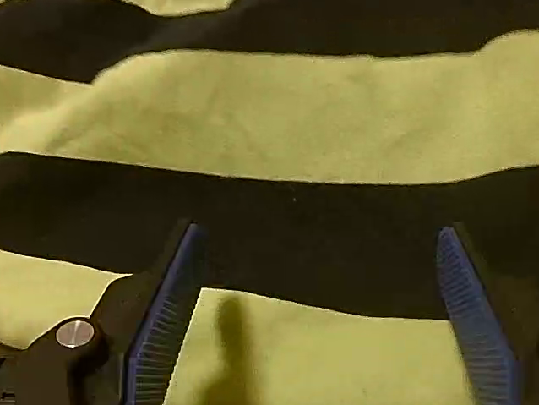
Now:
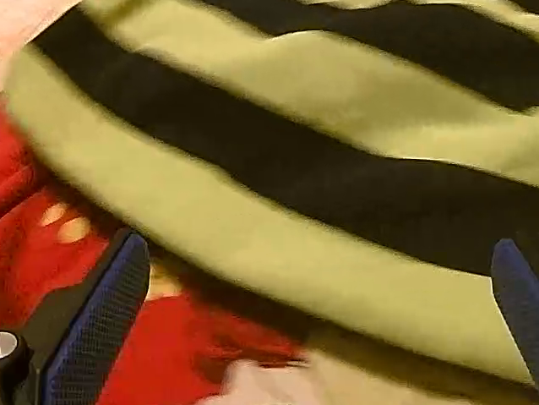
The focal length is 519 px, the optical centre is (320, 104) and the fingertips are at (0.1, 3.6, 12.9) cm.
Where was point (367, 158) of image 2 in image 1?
out of view
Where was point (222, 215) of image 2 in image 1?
out of view
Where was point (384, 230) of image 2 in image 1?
out of view
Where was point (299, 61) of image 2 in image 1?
out of view
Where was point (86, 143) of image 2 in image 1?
out of view
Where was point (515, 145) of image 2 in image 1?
[71, 118]
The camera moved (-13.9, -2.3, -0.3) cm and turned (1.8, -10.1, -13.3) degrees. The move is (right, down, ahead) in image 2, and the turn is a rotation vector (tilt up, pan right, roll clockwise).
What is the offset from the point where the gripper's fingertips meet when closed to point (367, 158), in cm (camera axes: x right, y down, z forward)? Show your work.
Match in image 1: out of view, so can't triangulate
Depth: about 21.9 cm
Right of the camera = (x - centre x) * depth / focal length = (367 - 320) * 21.9 / 519 = 2.0 cm
Down from the camera = (y - centre y) * depth / focal length = (158 - 104) * 21.9 / 519 = 2.3 cm
From the fingertips = (right, down, depth) - fingertips = (2.0, 2.3, 21.9) - (0.1, 3.6, 12.9) = (1.9, -1.3, 9.0) cm
If I closed now, would that point be between the fingertips? no
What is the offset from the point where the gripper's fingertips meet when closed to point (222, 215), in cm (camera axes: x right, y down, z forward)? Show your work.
Match in image 1: out of view, so can't triangulate
Depth: about 21.5 cm
Right of the camera: about -4.2 cm
Down from the camera: about 4.7 cm
From the fingertips = (right, down, depth) - fingertips = (-4.2, 4.7, 21.5) - (0.1, 3.6, 12.9) = (-4.3, 1.1, 8.6) cm
If I closed now, would that point be between the fingertips? no
